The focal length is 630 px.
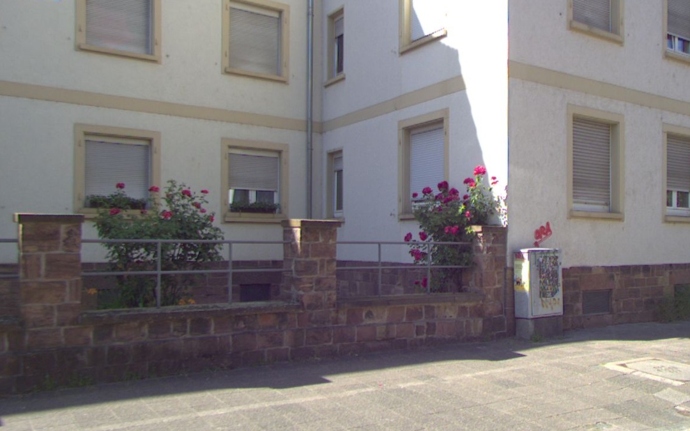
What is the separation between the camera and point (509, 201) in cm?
940

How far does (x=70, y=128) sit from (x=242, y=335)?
22.3ft

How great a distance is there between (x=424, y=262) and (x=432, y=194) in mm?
1009

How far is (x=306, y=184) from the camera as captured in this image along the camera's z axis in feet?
47.2

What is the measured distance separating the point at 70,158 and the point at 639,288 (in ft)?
34.4

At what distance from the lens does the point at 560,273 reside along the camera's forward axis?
930 cm

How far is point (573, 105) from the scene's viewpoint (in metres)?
10.1

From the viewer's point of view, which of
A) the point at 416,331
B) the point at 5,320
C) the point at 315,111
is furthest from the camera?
the point at 315,111

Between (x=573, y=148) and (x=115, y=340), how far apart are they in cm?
731

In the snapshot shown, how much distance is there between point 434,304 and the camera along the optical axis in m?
8.59

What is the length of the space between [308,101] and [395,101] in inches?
120

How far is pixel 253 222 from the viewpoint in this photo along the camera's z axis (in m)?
13.8

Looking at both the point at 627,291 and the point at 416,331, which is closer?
the point at 416,331

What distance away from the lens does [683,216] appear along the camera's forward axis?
1154cm

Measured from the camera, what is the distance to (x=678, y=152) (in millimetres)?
11900

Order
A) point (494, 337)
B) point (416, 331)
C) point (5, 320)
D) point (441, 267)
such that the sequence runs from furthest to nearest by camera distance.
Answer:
point (441, 267)
point (494, 337)
point (416, 331)
point (5, 320)

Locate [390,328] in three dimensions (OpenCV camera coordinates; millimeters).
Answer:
(596, 1410, 8140)

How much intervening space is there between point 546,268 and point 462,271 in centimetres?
130

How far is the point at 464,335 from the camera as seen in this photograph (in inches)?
345

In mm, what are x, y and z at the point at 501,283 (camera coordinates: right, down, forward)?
(2346, 968, 9257)

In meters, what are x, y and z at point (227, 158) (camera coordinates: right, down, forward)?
(-2.40, -1.14, 13.47)

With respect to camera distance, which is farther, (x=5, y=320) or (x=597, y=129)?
(x=597, y=129)

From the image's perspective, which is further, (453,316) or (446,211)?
(446,211)
